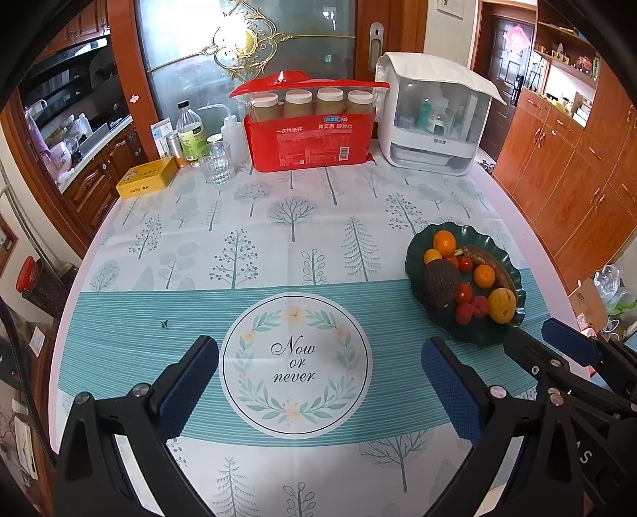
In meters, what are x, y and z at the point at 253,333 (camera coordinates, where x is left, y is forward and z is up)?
(0.088, 0.325, -0.089)

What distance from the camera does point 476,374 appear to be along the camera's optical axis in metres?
0.07

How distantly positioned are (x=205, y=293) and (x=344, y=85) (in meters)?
0.48

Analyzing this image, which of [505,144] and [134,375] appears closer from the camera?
[134,375]

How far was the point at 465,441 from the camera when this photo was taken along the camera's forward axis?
0.22 metres

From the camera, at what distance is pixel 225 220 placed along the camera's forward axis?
45.5cm

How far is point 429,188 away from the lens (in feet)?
1.69

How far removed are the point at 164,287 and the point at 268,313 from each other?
198 millimetres

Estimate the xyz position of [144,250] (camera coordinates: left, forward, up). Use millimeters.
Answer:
(358, 416, 40)

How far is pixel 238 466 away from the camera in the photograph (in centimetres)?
21.7

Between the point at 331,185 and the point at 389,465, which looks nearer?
the point at 389,465

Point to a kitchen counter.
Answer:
[92,152]

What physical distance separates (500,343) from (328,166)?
520 mm

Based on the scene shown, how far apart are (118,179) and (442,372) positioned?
6.392ft

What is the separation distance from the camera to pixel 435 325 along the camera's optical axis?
0.30 meters

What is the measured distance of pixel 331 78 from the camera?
539mm

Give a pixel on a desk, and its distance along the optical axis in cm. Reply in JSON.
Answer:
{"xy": [279, 247], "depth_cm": 41.3}

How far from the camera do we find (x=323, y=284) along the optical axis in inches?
14.56

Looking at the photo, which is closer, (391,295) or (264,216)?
(391,295)
